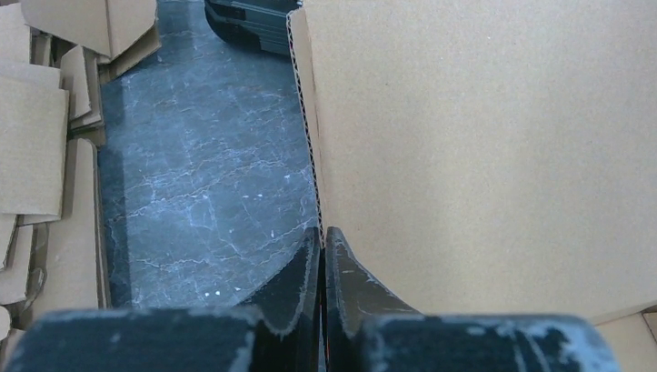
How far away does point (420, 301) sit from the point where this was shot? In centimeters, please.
19.1 cm

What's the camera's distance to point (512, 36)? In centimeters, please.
17.9 cm

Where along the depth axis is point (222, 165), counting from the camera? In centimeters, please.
30.7 cm

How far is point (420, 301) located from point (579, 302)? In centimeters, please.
10.4 cm

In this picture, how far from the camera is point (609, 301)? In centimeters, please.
22.7 cm

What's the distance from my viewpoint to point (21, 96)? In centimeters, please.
24.1 cm

